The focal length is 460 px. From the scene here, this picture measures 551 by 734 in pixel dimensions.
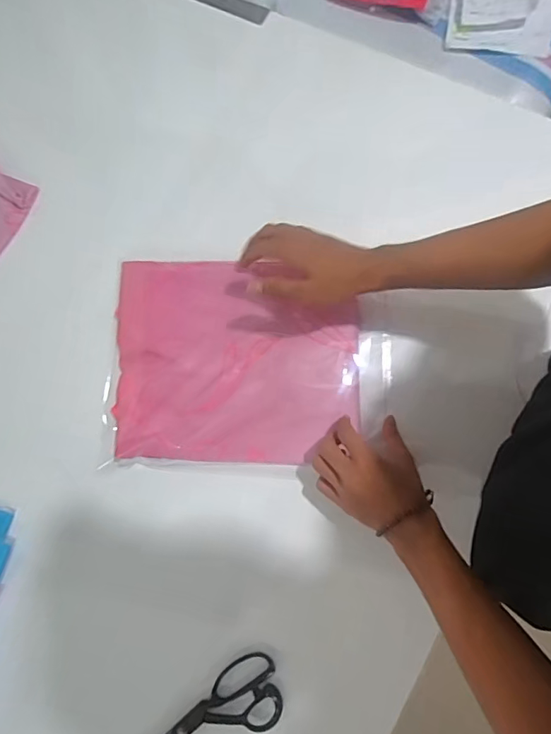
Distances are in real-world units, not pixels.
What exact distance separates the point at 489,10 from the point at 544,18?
84 mm

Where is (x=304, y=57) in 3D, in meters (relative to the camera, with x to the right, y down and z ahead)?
(0.045, -0.471, 0.700)

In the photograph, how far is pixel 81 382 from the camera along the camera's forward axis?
0.685 m

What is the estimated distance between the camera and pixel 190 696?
544 mm

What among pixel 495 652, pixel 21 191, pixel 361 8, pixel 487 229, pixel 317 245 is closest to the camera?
pixel 495 652

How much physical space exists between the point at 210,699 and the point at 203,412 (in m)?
0.338

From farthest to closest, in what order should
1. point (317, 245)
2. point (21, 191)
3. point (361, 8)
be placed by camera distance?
point (361, 8) → point (21, 191) → point (317, 245)

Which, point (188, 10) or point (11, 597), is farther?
point (188, 10)

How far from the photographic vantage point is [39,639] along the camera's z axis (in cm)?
55.4

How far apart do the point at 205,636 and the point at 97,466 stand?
0.254 metres

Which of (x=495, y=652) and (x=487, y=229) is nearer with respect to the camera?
(x=495, y=652)

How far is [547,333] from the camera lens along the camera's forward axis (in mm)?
583

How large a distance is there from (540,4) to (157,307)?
733 mm

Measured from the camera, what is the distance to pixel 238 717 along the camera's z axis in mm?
532

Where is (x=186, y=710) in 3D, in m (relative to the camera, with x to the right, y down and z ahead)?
(-0.105, 0.405, 0.541)

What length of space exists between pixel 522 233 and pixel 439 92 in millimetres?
353

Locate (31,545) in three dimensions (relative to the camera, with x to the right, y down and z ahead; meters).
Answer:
(-0.313, 0.229, 0.590)

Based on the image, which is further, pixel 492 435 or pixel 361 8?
pixel 361 8

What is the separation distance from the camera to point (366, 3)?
0.766 m

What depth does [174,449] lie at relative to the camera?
1.906 ft

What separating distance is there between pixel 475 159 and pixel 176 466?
1.998ft

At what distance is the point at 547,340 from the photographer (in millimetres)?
583

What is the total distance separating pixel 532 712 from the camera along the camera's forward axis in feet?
1.141
